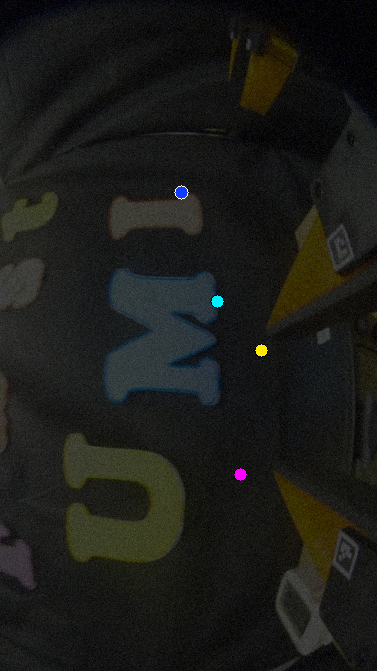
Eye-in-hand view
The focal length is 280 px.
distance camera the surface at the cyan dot About 574 mm
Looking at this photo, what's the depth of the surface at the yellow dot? About 555 mm
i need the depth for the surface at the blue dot About 654 mm
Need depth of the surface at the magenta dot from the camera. About 472 mm
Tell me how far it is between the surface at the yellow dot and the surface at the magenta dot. About 257 mm
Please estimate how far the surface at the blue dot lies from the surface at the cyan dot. About 333 mm
